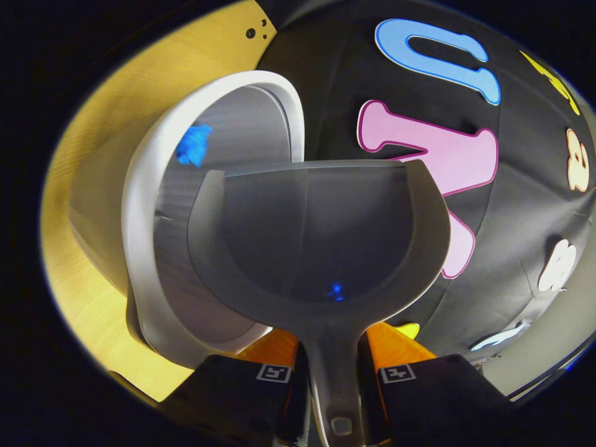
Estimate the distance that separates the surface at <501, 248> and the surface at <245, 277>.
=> About 51.9 centimeters
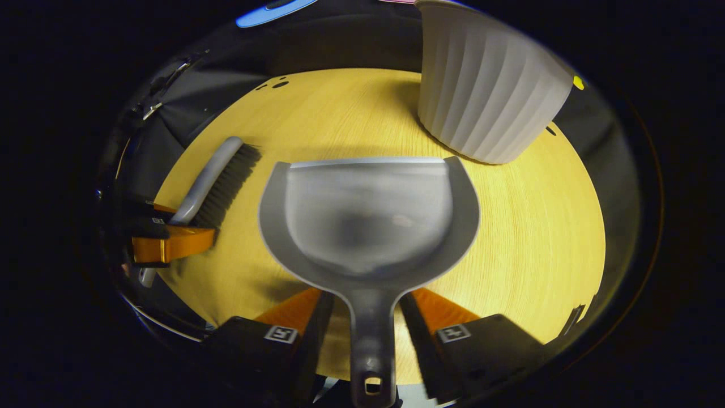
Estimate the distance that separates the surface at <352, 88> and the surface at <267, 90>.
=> About 31.3 centimeters
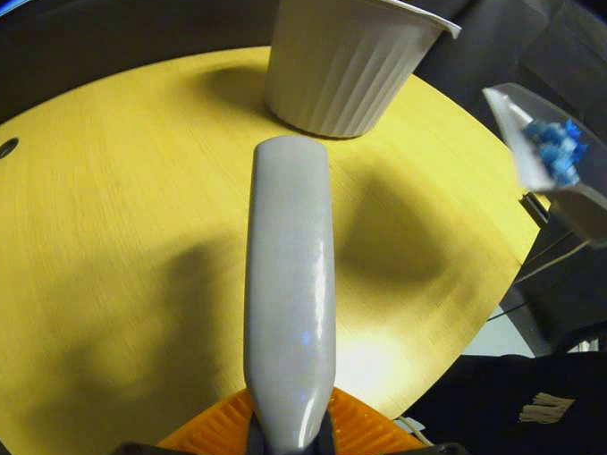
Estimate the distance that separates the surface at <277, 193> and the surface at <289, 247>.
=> About 2.7 centimeters
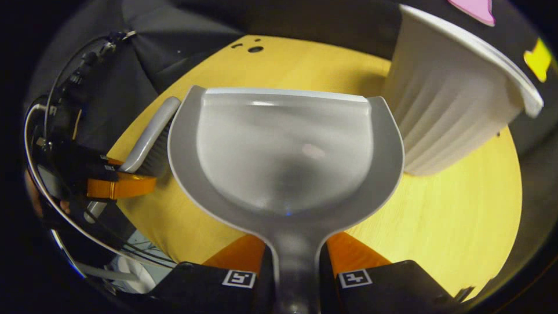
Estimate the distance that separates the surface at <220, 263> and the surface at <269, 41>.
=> About 75.1 centimeters
